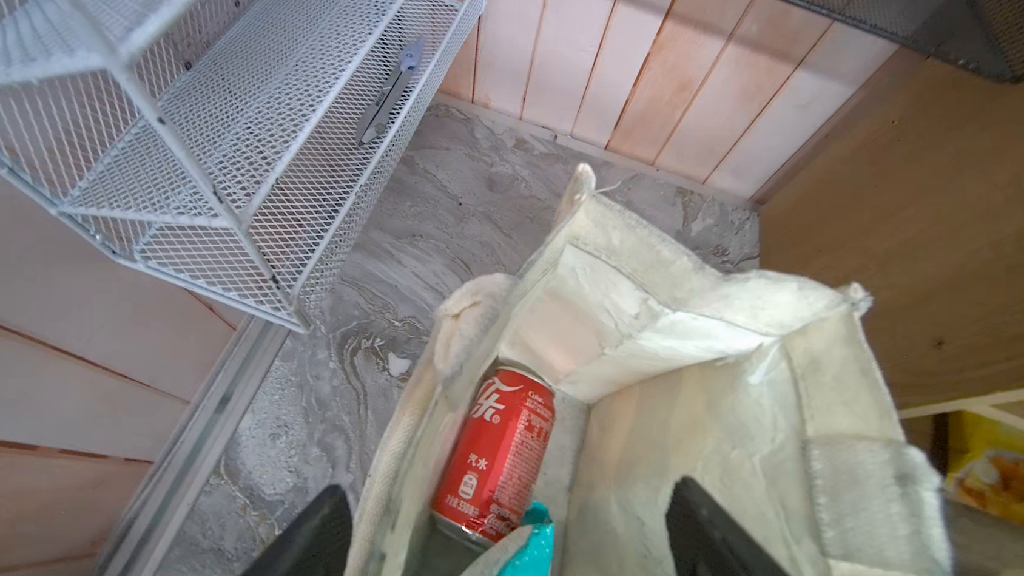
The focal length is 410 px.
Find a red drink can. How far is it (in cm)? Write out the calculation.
Location: (481, 502)
Edges: (458, 439), (537, 473)
Size in the image = sqrt((537 - 458)^2 + (473 - 439)^2) = 86 px
Actual size ≈ 6.3 cm
Depth = focal length * actual size / size in the image = 410 * 6.3 / 86 = 30.0 cm
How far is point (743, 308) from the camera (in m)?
0.160
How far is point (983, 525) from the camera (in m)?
0.380
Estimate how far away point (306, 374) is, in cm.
35.7
